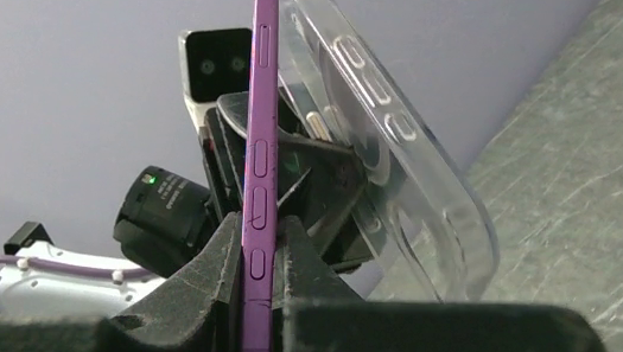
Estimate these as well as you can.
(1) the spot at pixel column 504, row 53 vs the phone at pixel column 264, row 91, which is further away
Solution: Probably the spot at pixel column 504, row 53.
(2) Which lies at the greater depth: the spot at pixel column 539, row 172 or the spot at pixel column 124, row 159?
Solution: That would be the spot at pixel column 124, row 159.
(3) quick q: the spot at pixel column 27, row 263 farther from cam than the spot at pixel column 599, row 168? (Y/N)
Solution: N
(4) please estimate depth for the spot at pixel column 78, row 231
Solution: Somewhere near 0.77 metres.
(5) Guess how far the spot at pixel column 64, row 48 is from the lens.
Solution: It's roughly 0.71 metres from the lens.
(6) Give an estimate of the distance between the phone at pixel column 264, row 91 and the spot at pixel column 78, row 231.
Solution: Just about 0.73 metres.
